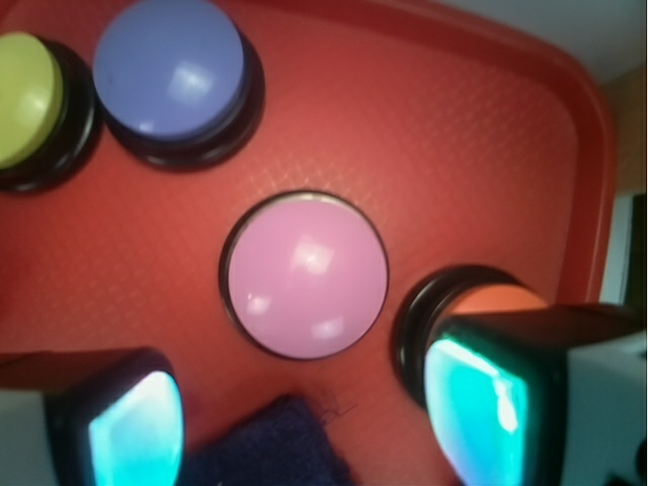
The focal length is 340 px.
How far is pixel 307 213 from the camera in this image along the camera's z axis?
145mm

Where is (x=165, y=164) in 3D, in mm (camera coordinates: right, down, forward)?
(-71, -42, 165)

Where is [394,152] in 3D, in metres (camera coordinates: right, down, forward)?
(0.048, -0.052, 0.183)

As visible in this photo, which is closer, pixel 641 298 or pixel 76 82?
pixel 76 82

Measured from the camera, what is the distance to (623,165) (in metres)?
0.177

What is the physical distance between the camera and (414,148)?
18.4cm

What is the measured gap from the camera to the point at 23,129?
13.9 centimetres

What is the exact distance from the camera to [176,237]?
171 millimetres

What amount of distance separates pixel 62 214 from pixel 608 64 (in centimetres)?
32.3

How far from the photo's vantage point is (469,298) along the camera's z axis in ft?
0.499

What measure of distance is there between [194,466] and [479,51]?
271mm

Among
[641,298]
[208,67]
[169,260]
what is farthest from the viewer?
[641,298]

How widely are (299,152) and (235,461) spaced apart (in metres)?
0.158

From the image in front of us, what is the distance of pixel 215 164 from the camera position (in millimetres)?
171

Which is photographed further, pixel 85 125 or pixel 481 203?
pixel 481 203

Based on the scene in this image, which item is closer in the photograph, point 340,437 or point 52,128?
point 52,128

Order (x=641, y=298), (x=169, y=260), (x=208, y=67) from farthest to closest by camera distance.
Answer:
(x=641, y=298), (x=169, y=260), (x=208, y=67)

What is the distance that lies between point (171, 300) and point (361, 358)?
10.4 centimetres

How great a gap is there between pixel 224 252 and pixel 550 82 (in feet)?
0.708

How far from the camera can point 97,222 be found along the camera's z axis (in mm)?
168

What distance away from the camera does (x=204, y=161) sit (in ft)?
0.546

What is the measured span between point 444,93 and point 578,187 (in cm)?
9.9

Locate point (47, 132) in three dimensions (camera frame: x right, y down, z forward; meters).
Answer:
(-0.120, -0.053, 0.144)
